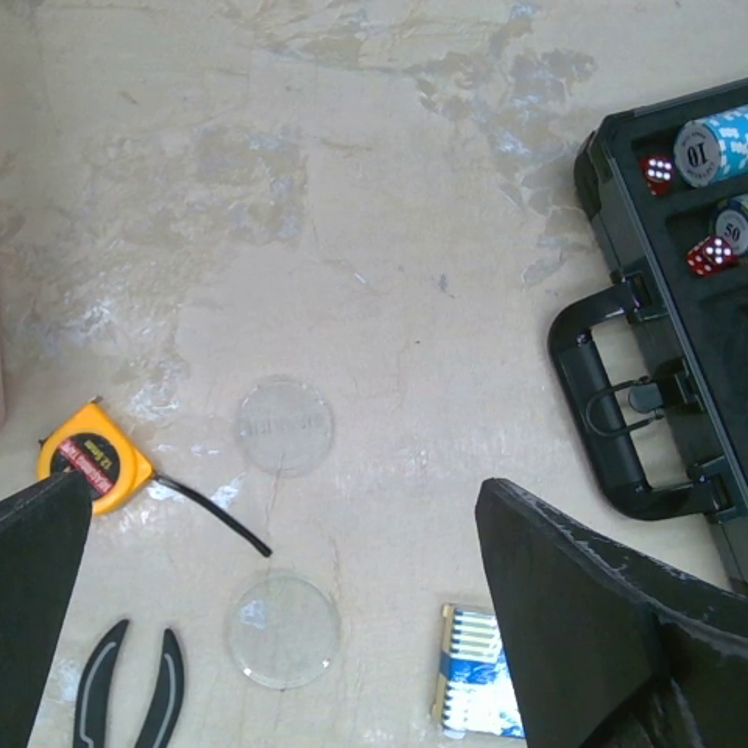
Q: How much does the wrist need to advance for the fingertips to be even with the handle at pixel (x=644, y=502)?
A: About 128 mm
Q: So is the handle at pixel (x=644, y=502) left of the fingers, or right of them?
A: Right
